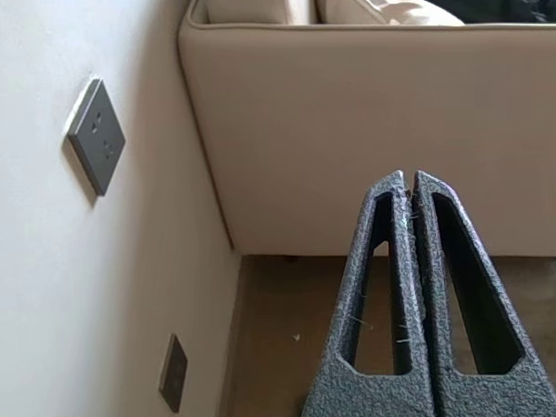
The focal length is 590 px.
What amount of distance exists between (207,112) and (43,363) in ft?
1.728

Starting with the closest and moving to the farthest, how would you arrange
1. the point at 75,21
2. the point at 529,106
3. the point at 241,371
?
the point at 75,21
the point at 529,106
the point at 241,371

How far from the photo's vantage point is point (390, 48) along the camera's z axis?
0.838 meters

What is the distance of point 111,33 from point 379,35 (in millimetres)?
364

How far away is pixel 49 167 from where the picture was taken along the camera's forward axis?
0.536 m

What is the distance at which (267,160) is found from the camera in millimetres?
1028

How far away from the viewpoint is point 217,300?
1126 millimetres

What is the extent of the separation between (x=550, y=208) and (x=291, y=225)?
1.615 feet

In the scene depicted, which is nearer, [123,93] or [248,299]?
[123,93]

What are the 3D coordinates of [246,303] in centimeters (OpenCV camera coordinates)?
(-6.8, 21.1, 132.7)

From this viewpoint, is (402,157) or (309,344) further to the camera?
(309,344)

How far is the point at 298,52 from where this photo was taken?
85.9 centimetres

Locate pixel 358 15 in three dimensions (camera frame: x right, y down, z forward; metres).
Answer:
(0.137, -0.323, 1.003)

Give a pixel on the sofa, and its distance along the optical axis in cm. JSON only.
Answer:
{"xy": [457, 126], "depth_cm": 92.9}

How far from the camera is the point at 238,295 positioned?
1.296 metres

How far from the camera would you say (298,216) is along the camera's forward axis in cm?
113.3

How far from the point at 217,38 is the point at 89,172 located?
346mm

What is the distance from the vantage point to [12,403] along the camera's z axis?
476mm
